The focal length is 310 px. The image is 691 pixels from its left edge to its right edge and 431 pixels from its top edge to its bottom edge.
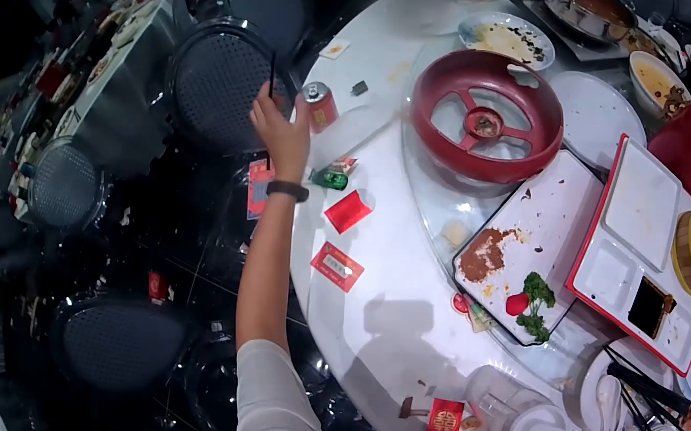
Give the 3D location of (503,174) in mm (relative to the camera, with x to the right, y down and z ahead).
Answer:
(251, -72, 456)

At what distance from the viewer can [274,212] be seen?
400 mm

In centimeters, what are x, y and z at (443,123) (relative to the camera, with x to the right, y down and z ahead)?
(19.5, -19.6, 60.8)

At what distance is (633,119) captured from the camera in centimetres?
48.7

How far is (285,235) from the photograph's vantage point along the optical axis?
16.34 inches

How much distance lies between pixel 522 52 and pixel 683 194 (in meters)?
0.496

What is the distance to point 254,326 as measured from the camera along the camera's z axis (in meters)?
0.345

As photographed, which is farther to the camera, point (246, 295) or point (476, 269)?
point (476, 269)

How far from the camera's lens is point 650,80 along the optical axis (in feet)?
1.562

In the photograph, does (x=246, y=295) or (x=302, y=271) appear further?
(x=302, y=271)

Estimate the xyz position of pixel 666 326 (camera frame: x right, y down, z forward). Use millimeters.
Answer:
(519, 164, 277)

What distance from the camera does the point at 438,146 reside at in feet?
1.578

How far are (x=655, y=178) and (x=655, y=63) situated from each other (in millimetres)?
497

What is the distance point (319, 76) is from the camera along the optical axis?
726mm

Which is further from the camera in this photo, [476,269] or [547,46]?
[547,46]

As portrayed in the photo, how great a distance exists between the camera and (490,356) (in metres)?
0.455

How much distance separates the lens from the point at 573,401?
388 millimetres

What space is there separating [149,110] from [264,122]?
1.489m

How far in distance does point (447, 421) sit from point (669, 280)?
0.471 metres

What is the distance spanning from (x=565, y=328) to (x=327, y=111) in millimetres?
620

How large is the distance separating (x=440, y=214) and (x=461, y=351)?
24.8 cm
